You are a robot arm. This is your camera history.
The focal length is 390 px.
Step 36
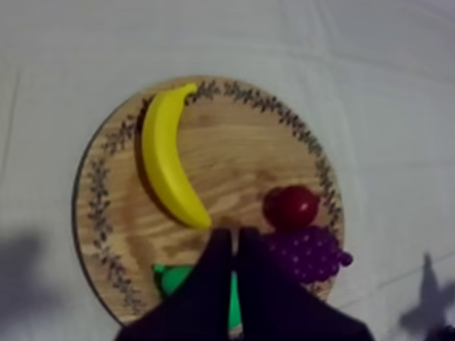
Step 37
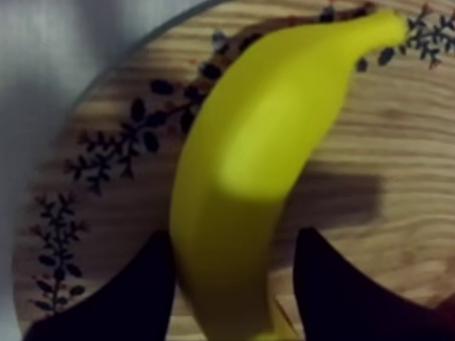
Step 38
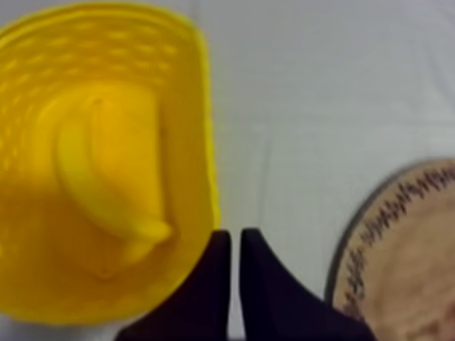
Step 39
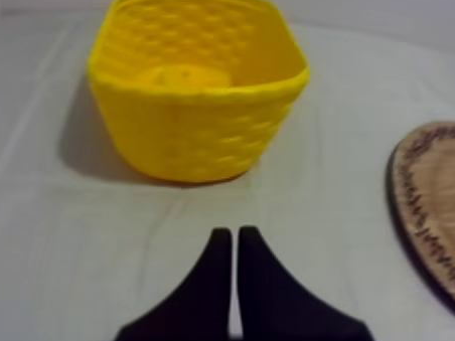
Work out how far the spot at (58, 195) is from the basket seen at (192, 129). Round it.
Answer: Approx. 15cm
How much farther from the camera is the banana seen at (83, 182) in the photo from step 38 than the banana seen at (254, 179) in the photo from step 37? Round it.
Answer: 24cm
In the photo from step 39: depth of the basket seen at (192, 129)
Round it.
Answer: Approx. 31cm
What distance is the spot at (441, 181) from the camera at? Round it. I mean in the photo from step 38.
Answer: Approx. 38cm
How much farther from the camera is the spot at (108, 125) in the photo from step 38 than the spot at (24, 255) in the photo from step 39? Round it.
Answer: 6cm
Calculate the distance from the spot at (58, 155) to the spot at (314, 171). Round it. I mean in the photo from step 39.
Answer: Approx. 28cm
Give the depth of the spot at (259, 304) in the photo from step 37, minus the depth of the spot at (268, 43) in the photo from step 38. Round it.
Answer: -29cm
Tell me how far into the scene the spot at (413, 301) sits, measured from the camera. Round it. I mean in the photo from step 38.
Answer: Approx. 36cm
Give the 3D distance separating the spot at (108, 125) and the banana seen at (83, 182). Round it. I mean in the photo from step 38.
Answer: Approx. 6cm
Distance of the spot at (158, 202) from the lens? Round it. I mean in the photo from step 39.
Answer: Approx. 36cm
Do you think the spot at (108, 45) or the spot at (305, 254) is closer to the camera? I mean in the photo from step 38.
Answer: The spot at (108, 45)
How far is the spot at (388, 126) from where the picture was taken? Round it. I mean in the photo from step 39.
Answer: Approx. 49cm
